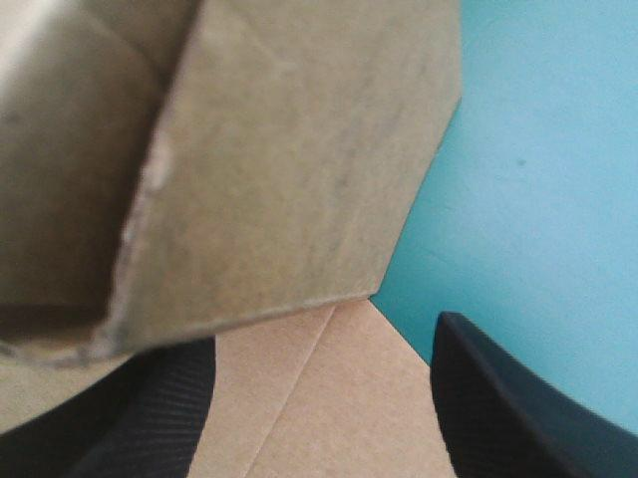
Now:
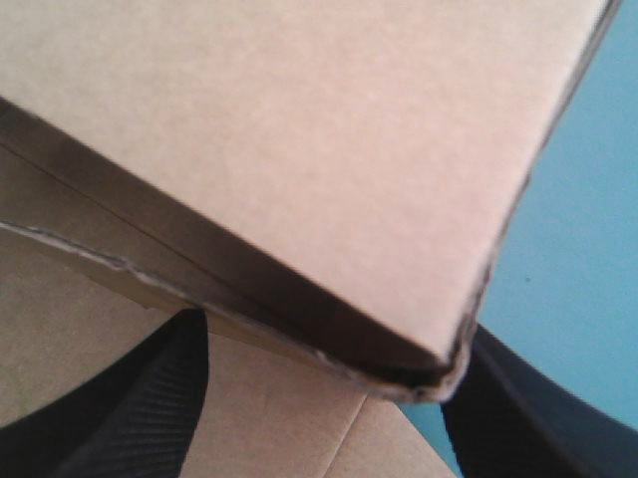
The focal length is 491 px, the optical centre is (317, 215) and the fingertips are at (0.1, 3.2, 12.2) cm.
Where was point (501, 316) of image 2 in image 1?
[491, 209]
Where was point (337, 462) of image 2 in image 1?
[313, 358]
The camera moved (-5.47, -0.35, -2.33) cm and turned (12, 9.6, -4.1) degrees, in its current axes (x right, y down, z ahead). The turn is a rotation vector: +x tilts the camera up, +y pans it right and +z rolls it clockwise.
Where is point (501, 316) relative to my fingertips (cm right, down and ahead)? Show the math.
In image 1: (491, 209)
Lens distortion: small
Corrected for the turn = (491, 209) rotated by (-12, -9.6, 4.1) degrees = (402, 321)
Disparity in x = 402 - 501 = -99 px
Pixels from centre = 402 - 317 = 85 px
Depth = (focal length * move right - pixels from centre * move ahead) / disparity = (491 * (-5.47) - 85 * (-2.33)) / (-99) = (-2685.77 - (-198.05)) / (-99) = -2487.72 / (-99) = 25.1 cm
Right of the camera = (x - centre x) * depth / focal length = (501 - 317) * 25.1 / 491 = 9.4 cm
Down from the camera = (y - centre y) * depth / focal length = (316 - 215) * 25.1 / 491 = 5.2 cm
From the fingertips = (right, down, depth) - fingertips = (9.4, 5.2, 25.1) - (0.1, 3.2, 12.2) = (9.3, 2.0, 12.9) cm
Would the fingertips close on that exact spot? no
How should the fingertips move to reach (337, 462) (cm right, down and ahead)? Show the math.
In image 1: (313, 358)
Lens distortion: small
Corrected for the turn = (313, 358) rotated by (-12, -9.6, 4.1) degrees = (210, 479)
Disparity in x = 210 - 337 = -127 px
Pixels from centre = 210 - 317 = -107 px
Depth = (focal length * move right - pixels from centre * move ahead) / disparity = (491 * (-5.47) - (-107) * (-2.33)) / (-127) = (-2685.77 - 249.31) / (-127) = -2935.08 / (-127) = 23.1 cm
Right of the camera = (x - centre x) * depth / focal length = (337 - 317) * 23.1 / 491 = 0.9 cm
Down from the camera = (y - centre y) * depth / focal length = (462 - 215) * 23.1 / 491 = 11.6 cm
From the fingertips = (right, down, depth) - fingertips = (0.9, 11.6, 23.1) - (0.1, 3.2, 12.2) = (0.8, 8.4, 10.9) cm
Would the fingertips close on that exact spot? no
